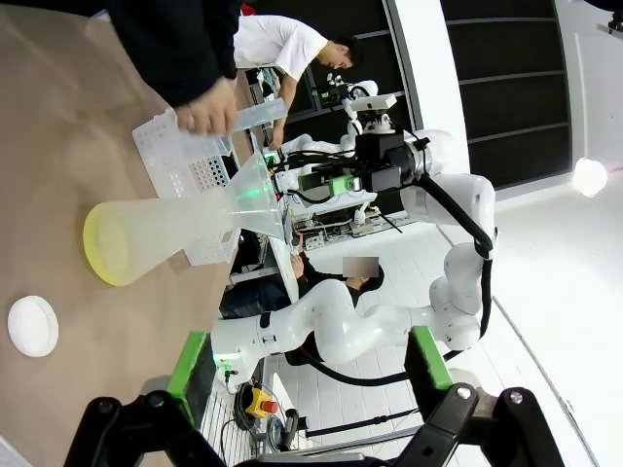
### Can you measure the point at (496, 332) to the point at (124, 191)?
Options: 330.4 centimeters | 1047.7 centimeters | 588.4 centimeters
330.4 centimeters

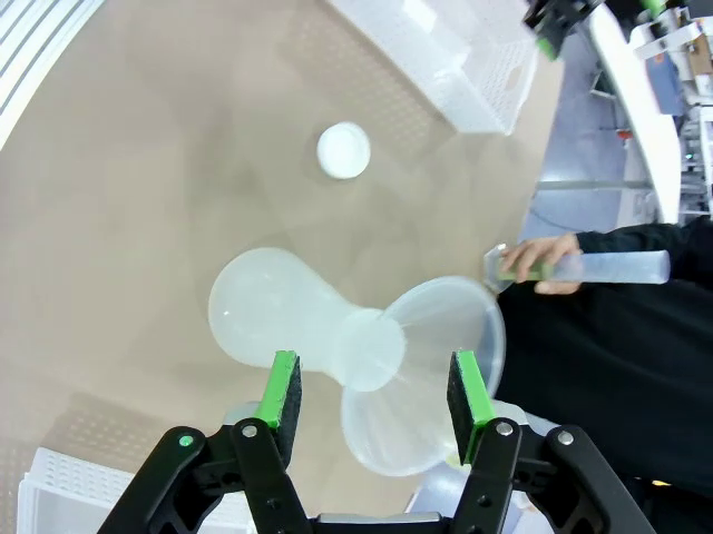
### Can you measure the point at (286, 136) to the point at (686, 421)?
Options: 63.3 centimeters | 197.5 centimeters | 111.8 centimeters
63.3 centimeters

